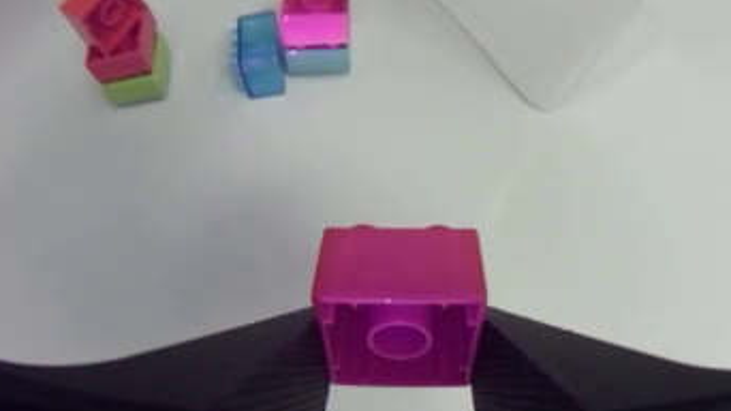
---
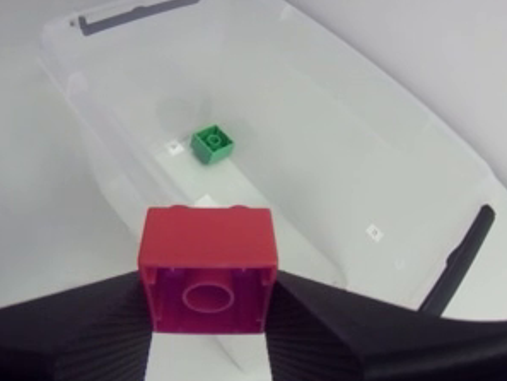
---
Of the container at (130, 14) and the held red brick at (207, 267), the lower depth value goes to the held red brick.
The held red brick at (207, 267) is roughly 3.4cm across.
